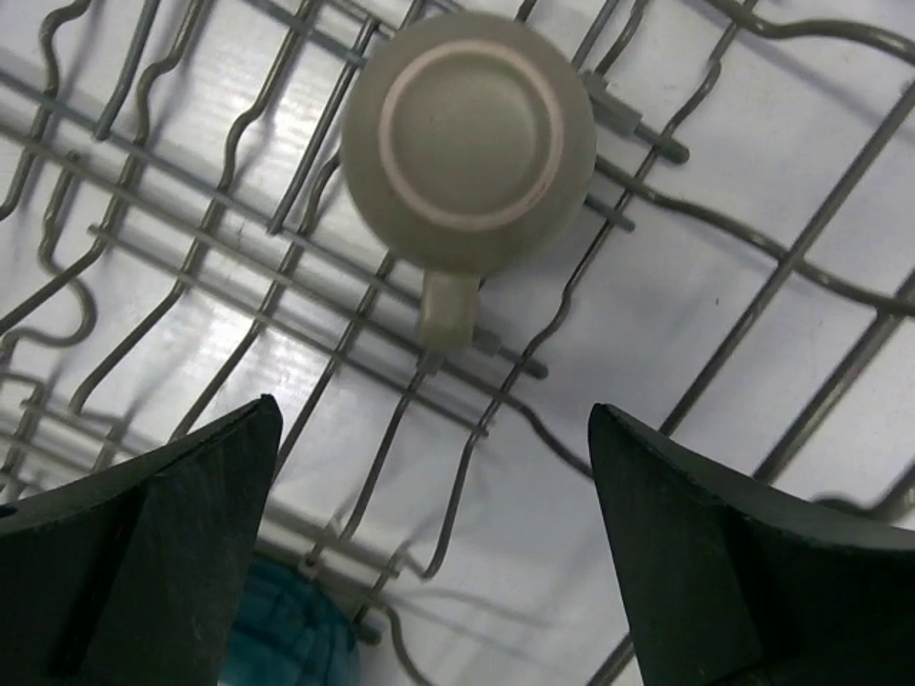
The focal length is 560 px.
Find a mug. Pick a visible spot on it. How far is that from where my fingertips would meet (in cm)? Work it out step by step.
Where the fingertips would meet: at (433, 413), depth ≈ 14.9 cm
Mug: at (468, 153), depth ≈ 12.2 cm
Forward = object depth − fingertip depth = 12.2 − 14.9 = -2.7 cm
Right of the fingertips ≈ 0.9 cm
Down from the fingertips ≈ -6.0 cm
Total distance = √(forward² + right² + down²) = √((-2.7)² + 0.9² + (-6.0)²) = 6.6 cm
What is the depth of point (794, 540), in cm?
6.1
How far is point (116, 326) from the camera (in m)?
0.195
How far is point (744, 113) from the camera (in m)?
0.182
